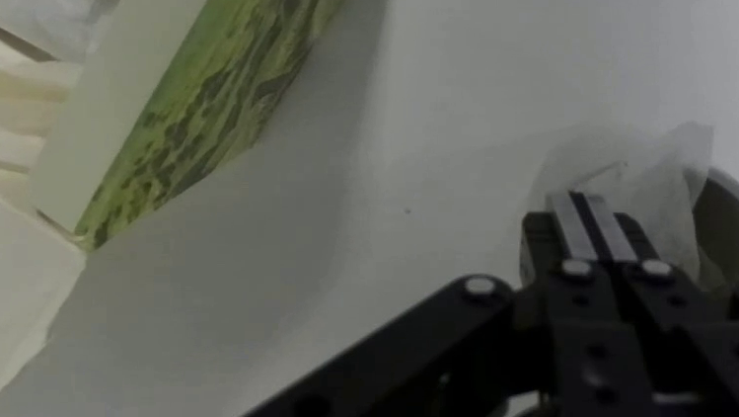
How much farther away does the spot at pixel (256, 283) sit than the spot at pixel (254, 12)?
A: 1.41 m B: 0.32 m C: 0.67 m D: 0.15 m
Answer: D
